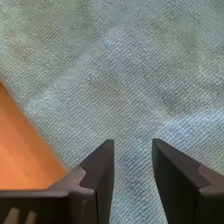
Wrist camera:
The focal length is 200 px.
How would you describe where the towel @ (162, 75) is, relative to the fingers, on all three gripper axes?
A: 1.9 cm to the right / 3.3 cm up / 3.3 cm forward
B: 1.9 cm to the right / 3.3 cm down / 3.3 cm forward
A
